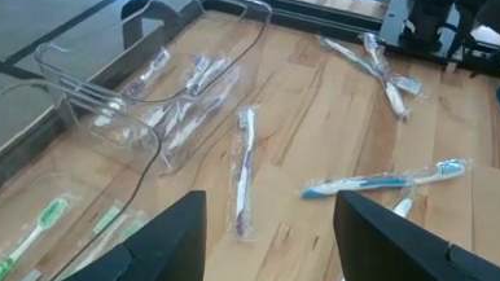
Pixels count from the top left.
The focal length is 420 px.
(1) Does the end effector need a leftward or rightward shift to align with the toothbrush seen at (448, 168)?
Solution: Looks like right.
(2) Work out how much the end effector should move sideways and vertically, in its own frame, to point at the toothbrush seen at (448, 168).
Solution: It's 22.4 cm right and 14.2 cm down.
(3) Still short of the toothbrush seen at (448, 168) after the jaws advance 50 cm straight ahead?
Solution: No
